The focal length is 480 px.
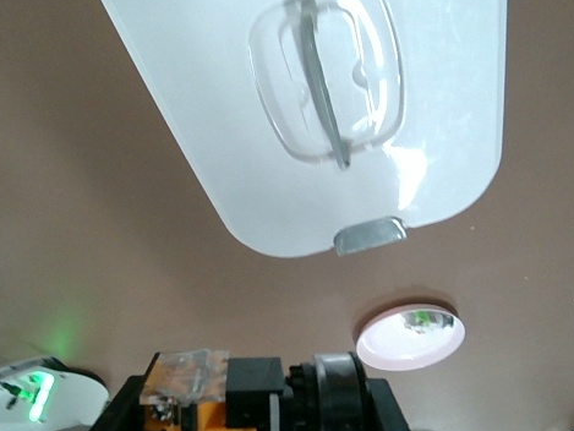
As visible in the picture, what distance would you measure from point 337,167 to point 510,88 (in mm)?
266

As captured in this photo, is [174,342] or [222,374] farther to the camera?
[174,342]

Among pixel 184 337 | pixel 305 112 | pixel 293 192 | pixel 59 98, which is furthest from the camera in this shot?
pixel 184 337

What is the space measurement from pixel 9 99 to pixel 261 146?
29.8cm

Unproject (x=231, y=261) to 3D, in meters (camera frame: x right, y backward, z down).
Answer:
(-0.077, -0.660, 0.064)

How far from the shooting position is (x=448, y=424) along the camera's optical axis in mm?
1089

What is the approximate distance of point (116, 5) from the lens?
284 millimetres

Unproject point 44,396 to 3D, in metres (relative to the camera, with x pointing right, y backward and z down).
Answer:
(-0.401, -0.769, 0.299)

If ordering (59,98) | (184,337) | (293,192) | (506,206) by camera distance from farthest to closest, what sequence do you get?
(184,337), (506,206), (59,98), (293,192)

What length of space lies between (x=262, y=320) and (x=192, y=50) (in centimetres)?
53.0

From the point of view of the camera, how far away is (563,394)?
1024mm

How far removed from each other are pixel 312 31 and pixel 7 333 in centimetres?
70.0

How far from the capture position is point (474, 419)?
42.43 inches

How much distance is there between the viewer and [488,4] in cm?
29.5

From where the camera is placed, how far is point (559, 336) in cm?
85.9

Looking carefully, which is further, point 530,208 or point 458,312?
point 458,312

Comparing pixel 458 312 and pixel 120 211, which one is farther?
pixel 458 312

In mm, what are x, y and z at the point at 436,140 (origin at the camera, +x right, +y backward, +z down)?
(113, -361, -57)

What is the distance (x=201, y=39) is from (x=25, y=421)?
28.63 inches

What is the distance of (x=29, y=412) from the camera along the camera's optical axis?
75.6cm

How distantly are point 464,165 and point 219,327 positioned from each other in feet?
1.673

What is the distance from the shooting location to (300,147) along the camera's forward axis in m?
0.362

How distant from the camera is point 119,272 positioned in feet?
2.161
